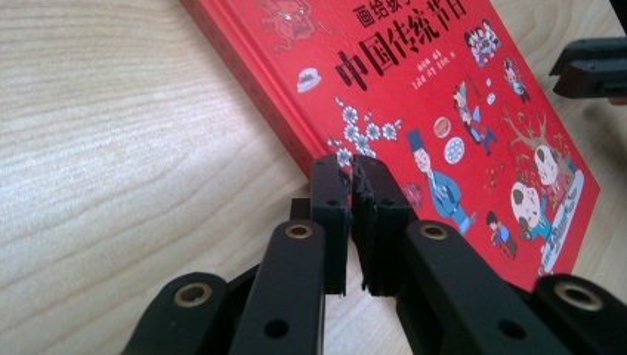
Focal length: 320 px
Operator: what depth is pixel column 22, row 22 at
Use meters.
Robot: 0.088 m.
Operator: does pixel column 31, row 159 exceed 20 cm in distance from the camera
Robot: No.
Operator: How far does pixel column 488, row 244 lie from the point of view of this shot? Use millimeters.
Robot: 141 mm.
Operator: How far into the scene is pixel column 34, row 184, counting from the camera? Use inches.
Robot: 3.2 in.
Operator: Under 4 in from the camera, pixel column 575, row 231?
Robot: No.
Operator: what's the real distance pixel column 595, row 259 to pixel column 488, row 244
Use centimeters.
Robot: 13.6 cm.
